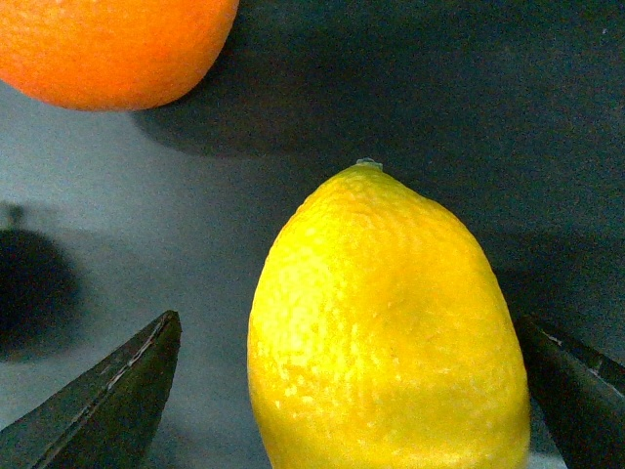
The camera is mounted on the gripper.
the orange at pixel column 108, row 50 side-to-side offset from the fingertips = 57 millimetres left
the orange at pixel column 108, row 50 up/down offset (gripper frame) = 63 millimetres up
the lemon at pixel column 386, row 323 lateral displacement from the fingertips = 5 millimetres right
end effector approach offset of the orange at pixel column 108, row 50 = 27 millimetres
